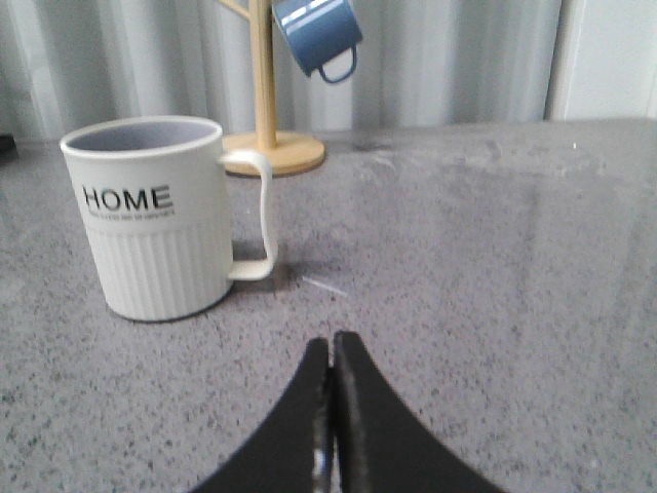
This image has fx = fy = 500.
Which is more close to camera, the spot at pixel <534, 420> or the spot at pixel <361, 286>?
The spot at pixel <534, 420>

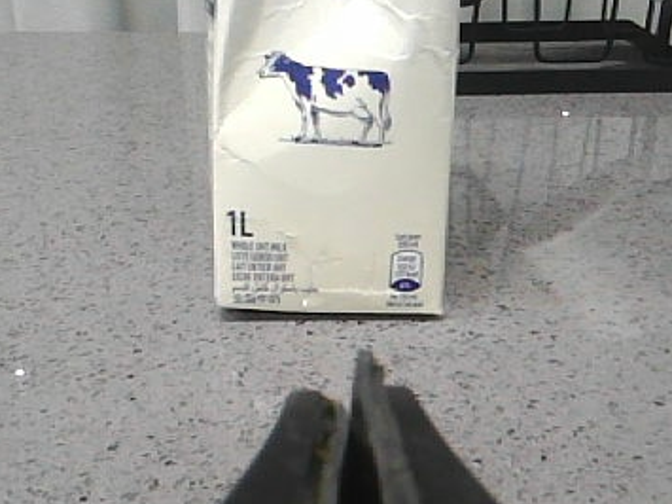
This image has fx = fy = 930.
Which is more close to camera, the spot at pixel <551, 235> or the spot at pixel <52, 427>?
The spot at pixel <52, 427>

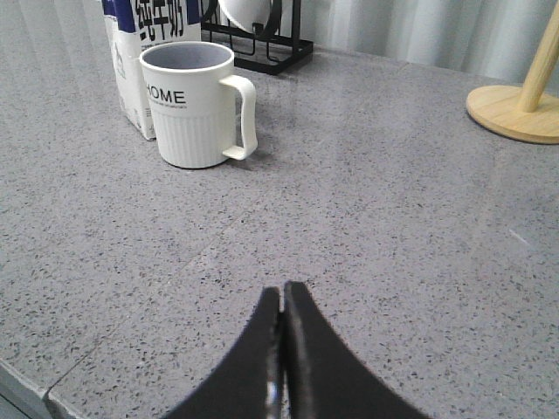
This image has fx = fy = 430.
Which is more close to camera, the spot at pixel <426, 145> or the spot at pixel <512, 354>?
The spot at pixel <512, 354>

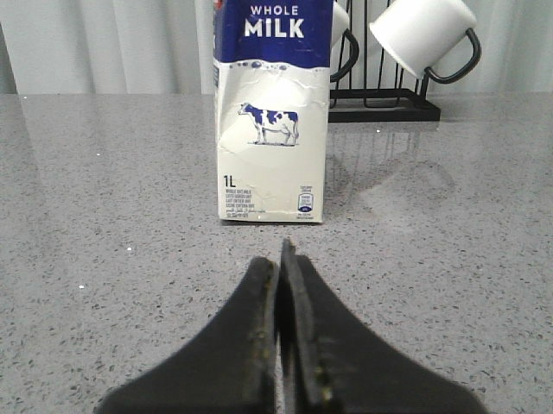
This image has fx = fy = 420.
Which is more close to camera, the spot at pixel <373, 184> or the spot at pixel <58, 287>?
The spot at pixel <58, 287>

